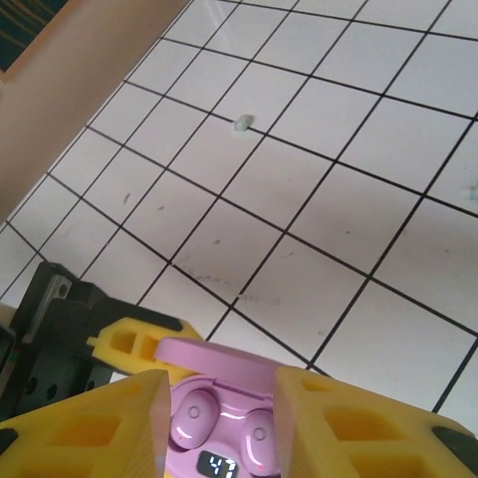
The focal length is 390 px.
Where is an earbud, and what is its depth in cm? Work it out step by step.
Location: (194, 420)
Edges: (180, 446), (209, 393)
Size in the image = sqrt((209 - 180)^2 + (446 - 393)^2) = 60 px
True size: about 2.2 cm
Depth = focal length * true size / size in the image = 390 * 2.2 / 60 = 14.3 cm
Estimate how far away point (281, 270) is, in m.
0.412
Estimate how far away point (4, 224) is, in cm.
62.3
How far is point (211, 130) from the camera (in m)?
0.534
